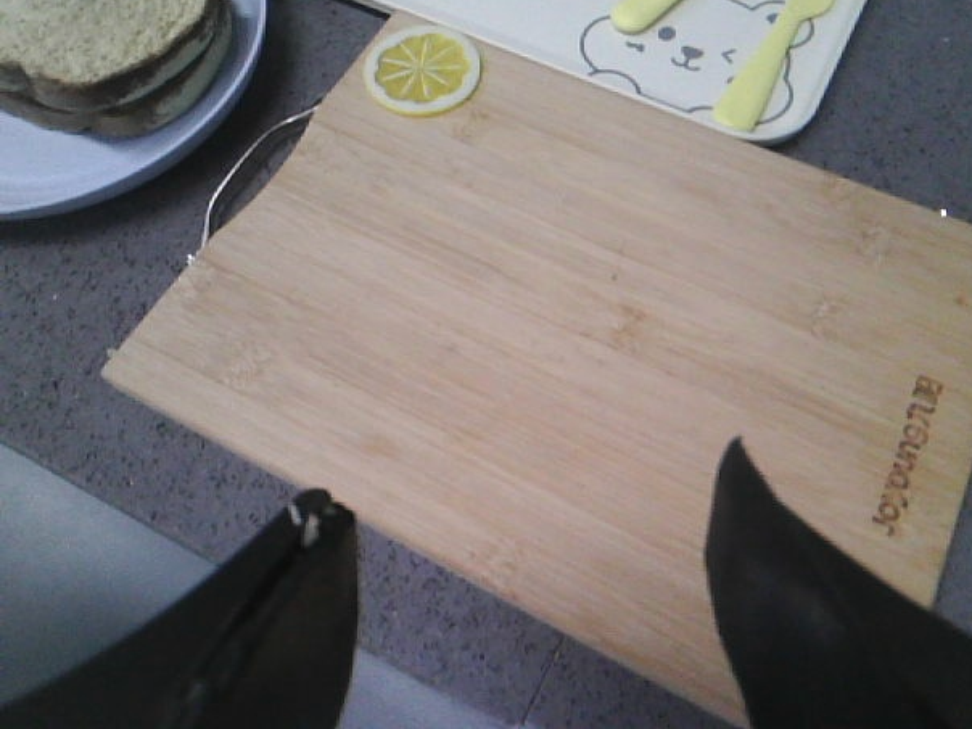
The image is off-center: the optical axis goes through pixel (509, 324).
Q: Quick one: the bread slice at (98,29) relative to the gripper fingertips, in centimeters, axes x right, y down, z forward?
A: [-19.2, -16.8, 25.2]
